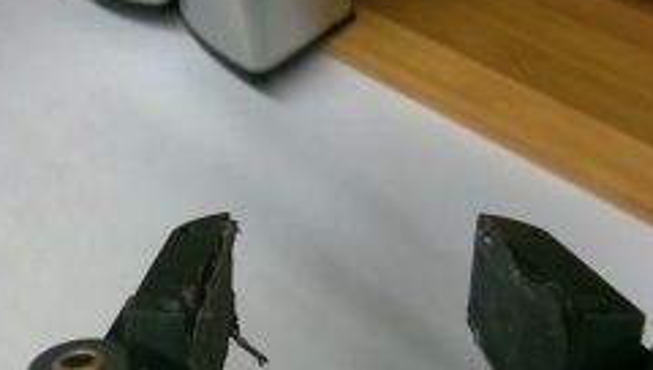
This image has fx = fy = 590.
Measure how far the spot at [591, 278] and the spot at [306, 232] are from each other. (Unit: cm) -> 12.4
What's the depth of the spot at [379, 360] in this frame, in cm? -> 17.4
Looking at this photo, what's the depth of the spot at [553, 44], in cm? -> 22.4
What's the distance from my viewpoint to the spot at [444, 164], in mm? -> 205
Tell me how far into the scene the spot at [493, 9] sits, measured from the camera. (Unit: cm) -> 23.3
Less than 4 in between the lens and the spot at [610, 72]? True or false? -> false
